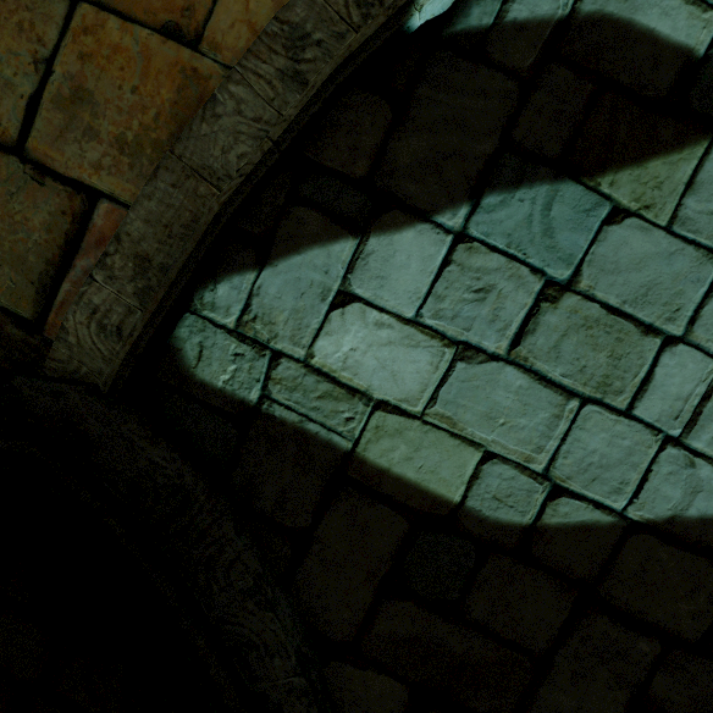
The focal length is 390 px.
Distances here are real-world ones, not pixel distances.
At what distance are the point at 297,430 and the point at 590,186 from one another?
5.36 ft

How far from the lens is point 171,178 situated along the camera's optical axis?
5.43ft

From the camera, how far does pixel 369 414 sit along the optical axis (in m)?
1.76

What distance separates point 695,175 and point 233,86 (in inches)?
76.0

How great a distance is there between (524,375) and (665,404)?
0.61 m

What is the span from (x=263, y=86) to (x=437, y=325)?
1223 mm

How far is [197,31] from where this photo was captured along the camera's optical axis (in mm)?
1642

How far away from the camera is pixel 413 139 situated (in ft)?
5.55

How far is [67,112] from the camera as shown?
1.68m

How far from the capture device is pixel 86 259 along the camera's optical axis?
171 centimetres

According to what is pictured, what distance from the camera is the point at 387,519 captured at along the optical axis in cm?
177

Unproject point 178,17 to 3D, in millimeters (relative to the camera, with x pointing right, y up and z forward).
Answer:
(-738, 1403, 1643)

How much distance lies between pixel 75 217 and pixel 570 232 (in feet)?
7.01

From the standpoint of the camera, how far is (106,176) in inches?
66.4

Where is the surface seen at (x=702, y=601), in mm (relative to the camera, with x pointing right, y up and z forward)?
(1526, -1083, 1730)

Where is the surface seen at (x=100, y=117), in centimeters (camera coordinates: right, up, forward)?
(-110, 102, 168)

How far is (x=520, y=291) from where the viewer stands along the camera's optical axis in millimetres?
1706

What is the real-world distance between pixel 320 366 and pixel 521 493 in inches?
41.7
